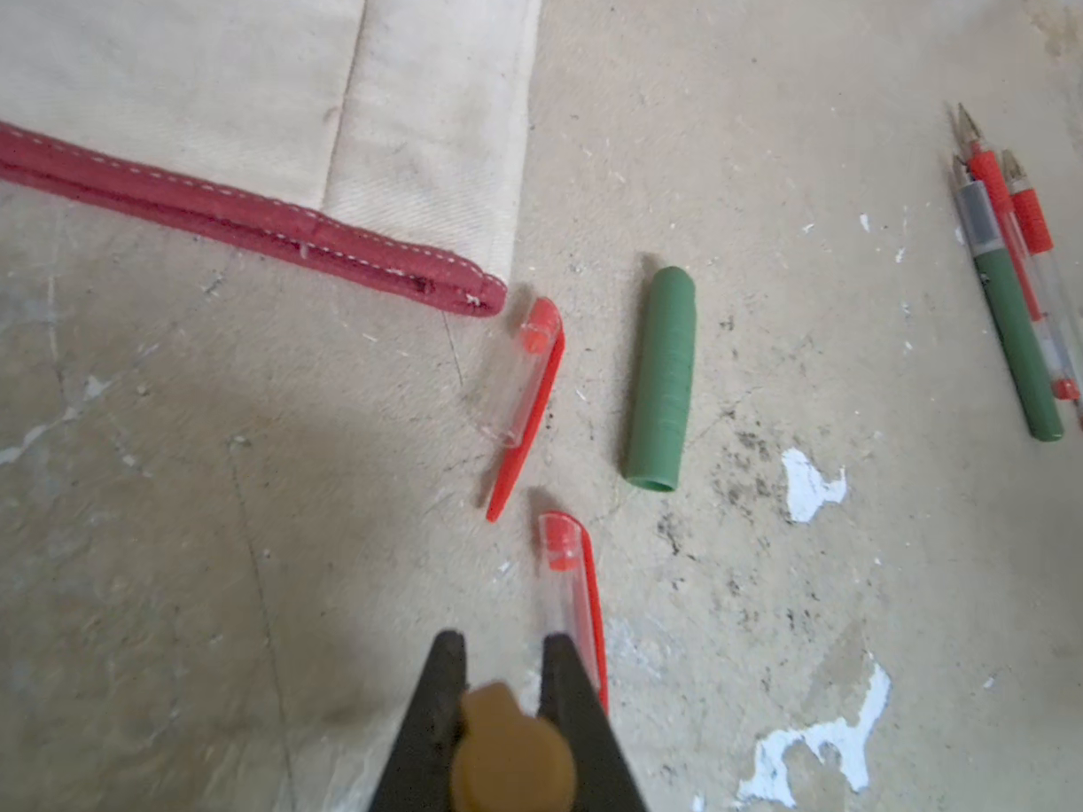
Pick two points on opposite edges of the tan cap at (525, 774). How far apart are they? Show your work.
Actual size ~ 1.4 cm
Edge pixels: (450, 769), (576, 778)
Size in pixels = sqrt((576 - 450)**2 + (778 - 769)**2) = 126 px
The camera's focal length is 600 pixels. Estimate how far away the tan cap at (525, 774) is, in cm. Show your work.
Distance = focal length * actual size / size in pixels = 600 * 1.4 / 126 = 6.7 cm
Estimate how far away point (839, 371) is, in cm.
20.8
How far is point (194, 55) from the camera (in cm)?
12.1
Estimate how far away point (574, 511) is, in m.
0.15
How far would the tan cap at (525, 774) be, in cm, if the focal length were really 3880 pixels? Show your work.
Distance = focal length * actual size / size in pixels = 3880 * 1.4 / 126 = 43.1 cm
